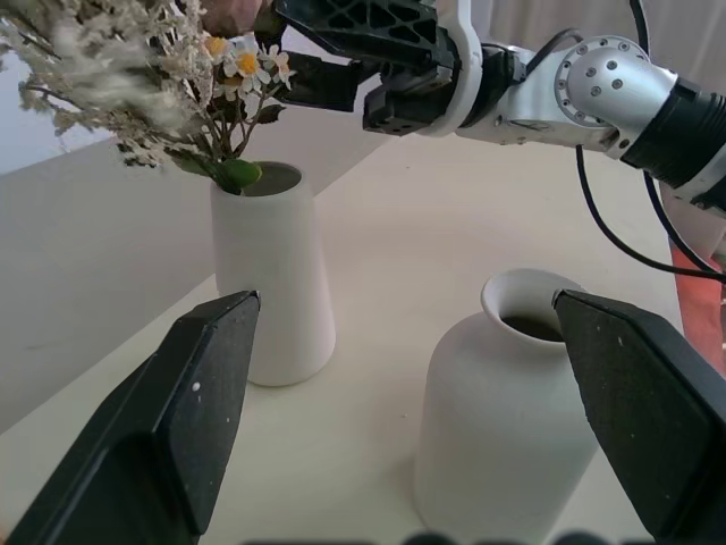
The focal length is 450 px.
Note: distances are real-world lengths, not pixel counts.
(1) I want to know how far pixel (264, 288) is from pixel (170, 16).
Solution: 15 cm.
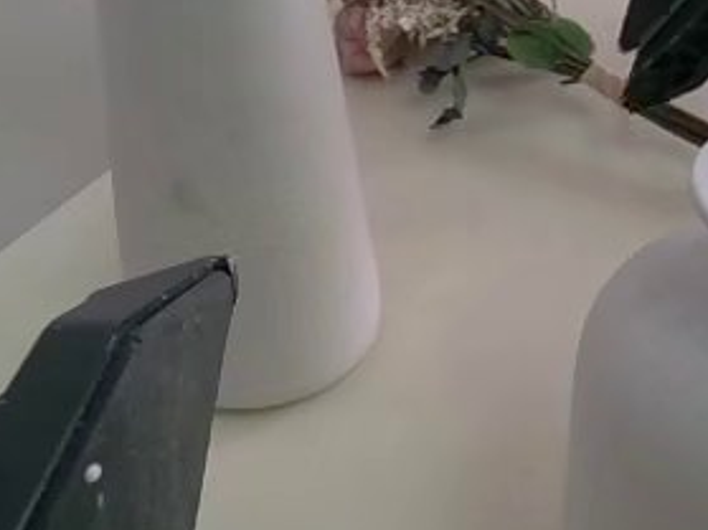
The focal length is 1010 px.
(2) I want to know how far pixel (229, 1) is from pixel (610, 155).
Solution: 22 cm.
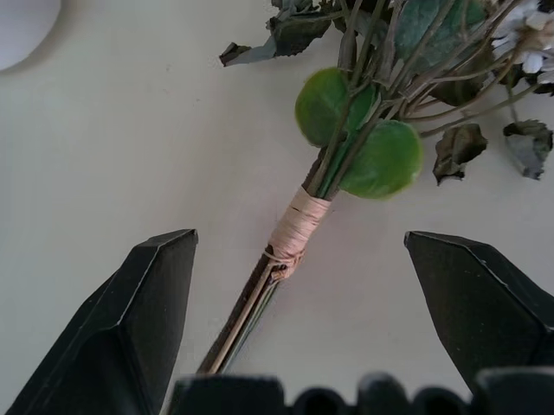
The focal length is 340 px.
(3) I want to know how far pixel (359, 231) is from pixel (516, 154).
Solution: 7 cm.
